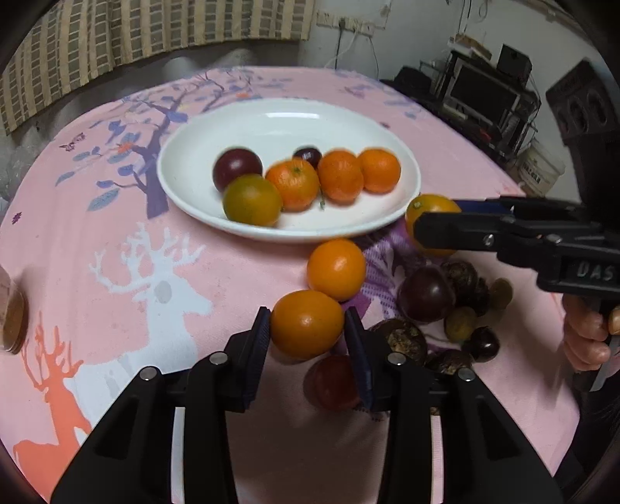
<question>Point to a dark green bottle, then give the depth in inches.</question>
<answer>I can't tell, because I don't see any dark green bottle.</answer>
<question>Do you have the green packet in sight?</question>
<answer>No.</answer>
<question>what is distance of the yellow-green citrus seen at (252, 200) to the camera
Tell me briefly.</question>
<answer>About 5.6 inches from the camera.</answer>
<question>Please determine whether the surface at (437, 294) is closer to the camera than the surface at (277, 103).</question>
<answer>Yes.</answer>
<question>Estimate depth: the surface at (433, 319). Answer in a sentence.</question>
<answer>It's 5.1 inches away.</answer>
